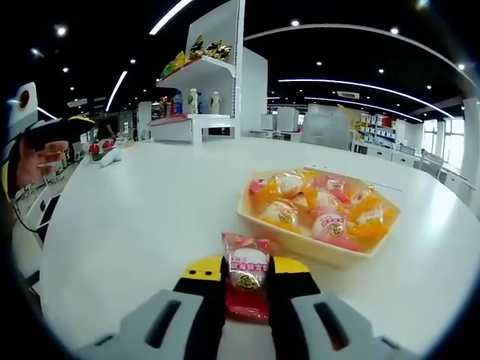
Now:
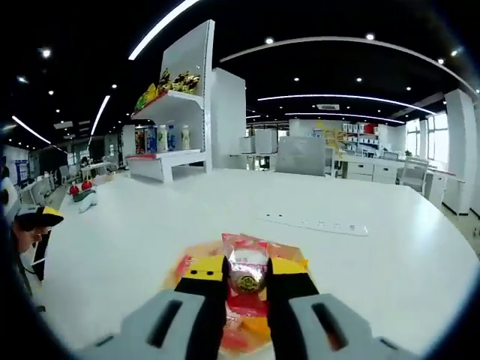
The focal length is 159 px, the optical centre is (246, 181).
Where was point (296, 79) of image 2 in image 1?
[319, 63]
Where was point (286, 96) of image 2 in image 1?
[307, 79]
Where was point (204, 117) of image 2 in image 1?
[235, 85]
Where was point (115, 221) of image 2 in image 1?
[146, 168]
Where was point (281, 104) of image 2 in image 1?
[301, 87]
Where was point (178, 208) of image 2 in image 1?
[218, 157]
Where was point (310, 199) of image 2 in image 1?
[345, 162]
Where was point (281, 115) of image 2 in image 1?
[300, 98]
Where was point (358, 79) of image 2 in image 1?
[380, 71]
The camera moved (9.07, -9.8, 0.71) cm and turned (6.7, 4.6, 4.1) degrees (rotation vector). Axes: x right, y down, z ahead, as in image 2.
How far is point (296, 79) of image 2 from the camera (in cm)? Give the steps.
In image 1: (319, 63)
Lens distortion: too large to triangulate
Estimated depth ≈ 321.9 cm
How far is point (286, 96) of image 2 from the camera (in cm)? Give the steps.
In image 1: (307, 79)
Lens distortion: too large to triangulate
Estimated depth ≈ 452.4 cm
